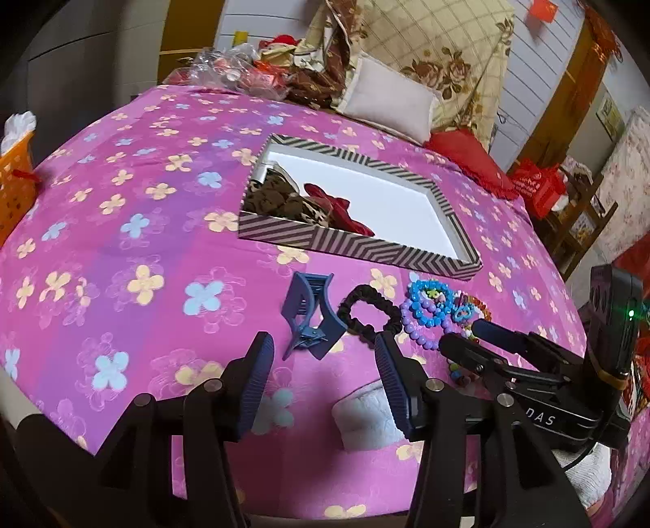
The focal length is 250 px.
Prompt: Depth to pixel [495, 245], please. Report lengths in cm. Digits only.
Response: 46.0

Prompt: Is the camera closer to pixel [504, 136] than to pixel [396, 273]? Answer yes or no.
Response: No.

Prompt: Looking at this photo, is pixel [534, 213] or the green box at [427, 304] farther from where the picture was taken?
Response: No green box visible.

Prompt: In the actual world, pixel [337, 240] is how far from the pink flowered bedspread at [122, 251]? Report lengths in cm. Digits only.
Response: 23.7

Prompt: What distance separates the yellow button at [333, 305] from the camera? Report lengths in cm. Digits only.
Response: Not visible.

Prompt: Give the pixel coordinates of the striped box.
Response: [357, 247]

